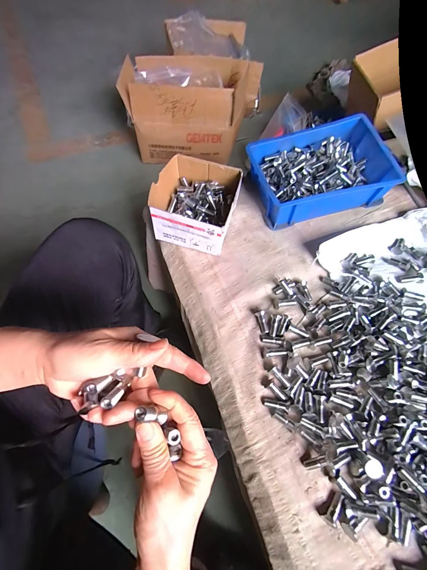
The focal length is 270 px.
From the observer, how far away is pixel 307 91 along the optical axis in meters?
1.446

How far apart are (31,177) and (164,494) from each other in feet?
4.102

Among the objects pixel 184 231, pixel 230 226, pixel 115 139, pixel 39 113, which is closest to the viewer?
pixel 184 231

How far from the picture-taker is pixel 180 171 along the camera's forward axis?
52.7cm

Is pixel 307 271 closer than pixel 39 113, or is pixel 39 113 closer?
pixel 307 271

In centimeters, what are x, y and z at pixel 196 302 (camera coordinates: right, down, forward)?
(-2.9, 3.0, 45.6)

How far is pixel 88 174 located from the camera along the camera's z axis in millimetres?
1084

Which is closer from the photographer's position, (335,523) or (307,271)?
(335,523)

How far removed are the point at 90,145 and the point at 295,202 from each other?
1049 millimetres

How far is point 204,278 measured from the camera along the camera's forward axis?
47.4 cm

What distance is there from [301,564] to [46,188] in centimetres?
125.3

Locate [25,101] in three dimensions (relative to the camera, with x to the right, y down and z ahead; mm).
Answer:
(-947, -920, 1347)

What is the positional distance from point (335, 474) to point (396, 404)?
13.1cm

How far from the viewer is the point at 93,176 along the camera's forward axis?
42.19 inches

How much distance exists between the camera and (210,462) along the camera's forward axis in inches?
8.58

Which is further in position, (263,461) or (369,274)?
(369,274)

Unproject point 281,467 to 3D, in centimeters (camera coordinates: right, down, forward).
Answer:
(8.8, 23.5, 34.6)

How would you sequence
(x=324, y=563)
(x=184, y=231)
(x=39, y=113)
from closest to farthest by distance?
(x=324, y=563) → (x=184, y=231) → (x=39, y=113)

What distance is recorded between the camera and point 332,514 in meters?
0.322

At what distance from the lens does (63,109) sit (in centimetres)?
129.2

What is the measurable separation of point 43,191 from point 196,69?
0.732 metres

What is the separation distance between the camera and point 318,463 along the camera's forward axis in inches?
13.24

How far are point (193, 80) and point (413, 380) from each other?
115.4 cm
